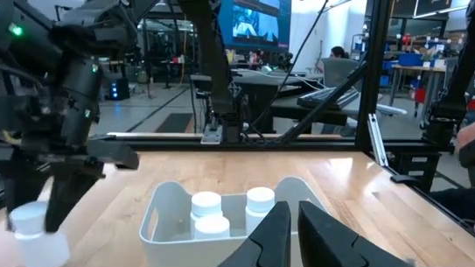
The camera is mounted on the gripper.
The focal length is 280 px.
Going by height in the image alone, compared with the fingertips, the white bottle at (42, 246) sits lower.
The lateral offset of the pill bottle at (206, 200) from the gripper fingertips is 8.2 cm to the left.
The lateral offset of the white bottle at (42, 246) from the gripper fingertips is 24.7 cm to the left.
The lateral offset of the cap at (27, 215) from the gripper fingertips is 25.6 cm to the left.
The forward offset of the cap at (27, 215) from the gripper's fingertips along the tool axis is 15.4 cm.
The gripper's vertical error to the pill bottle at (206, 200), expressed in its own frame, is 10.5 cm down.
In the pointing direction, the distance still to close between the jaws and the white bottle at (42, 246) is 15.0 cm.
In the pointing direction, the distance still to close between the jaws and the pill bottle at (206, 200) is 20.6 cm.
